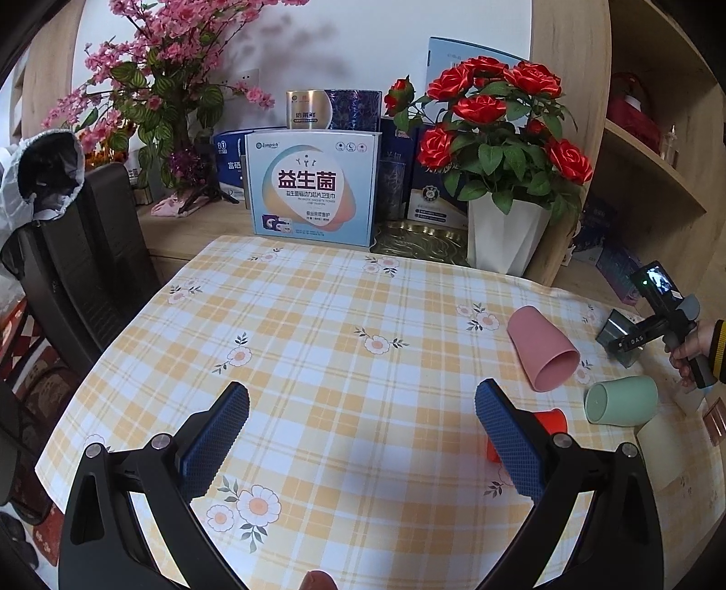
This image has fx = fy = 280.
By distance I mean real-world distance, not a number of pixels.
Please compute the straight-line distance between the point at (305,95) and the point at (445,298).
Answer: around 52.6 centimeters
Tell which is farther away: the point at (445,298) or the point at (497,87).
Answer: the point at (445,298)
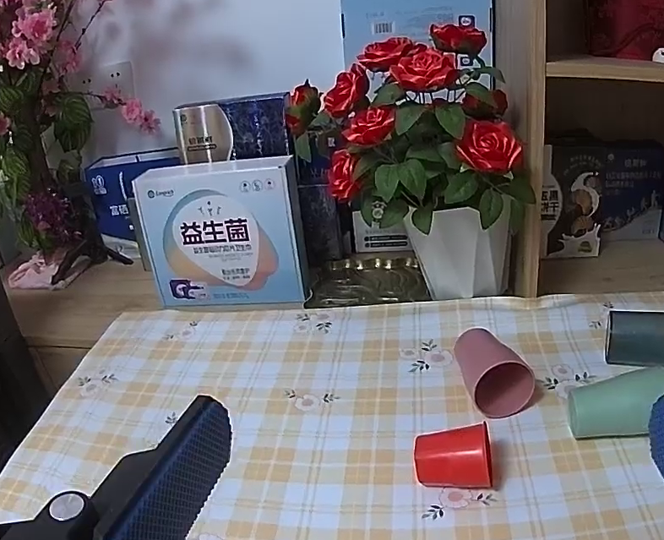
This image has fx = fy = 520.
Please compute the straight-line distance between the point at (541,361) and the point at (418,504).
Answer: around 26.9 centimeters
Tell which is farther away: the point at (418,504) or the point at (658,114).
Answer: the point at (658,114)
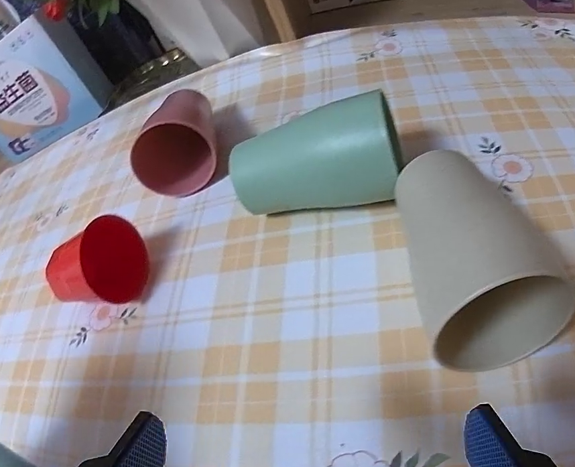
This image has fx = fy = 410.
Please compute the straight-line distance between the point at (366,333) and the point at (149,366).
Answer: around 14.1 centimeters
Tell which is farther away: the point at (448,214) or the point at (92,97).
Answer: the point at (92,97)
